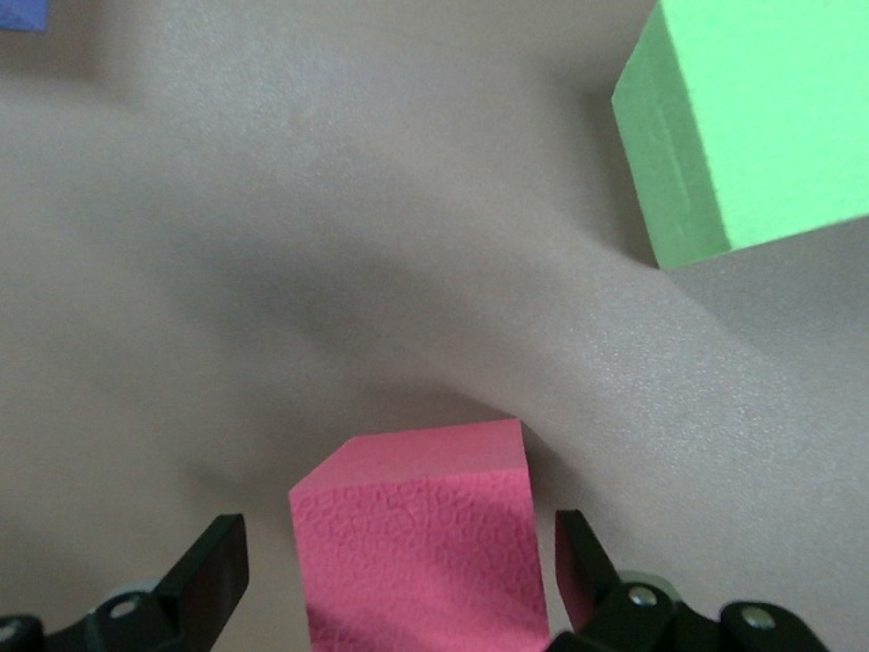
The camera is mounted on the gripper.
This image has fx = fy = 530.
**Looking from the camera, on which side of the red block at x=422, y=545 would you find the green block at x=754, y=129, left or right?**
Right

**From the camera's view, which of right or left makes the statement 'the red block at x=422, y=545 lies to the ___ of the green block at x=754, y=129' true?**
Left

